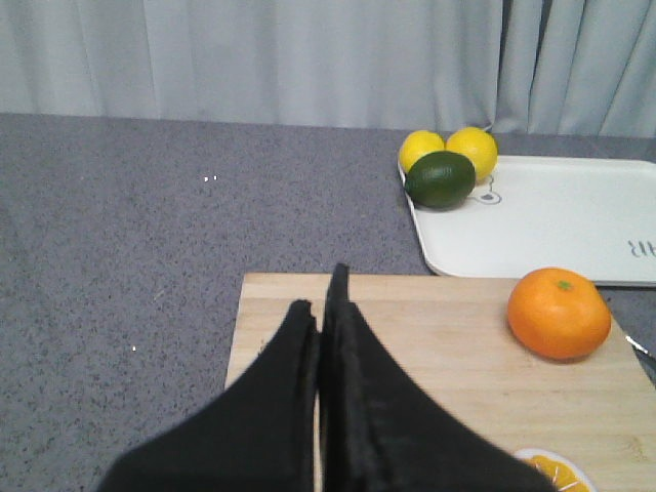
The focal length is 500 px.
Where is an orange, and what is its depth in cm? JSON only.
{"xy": [559, 315], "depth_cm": 38.1}
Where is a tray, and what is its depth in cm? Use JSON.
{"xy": [575, 214], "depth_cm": 60.8}
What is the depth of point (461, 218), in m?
0.59
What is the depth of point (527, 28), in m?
0.71
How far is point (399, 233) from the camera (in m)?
0.56
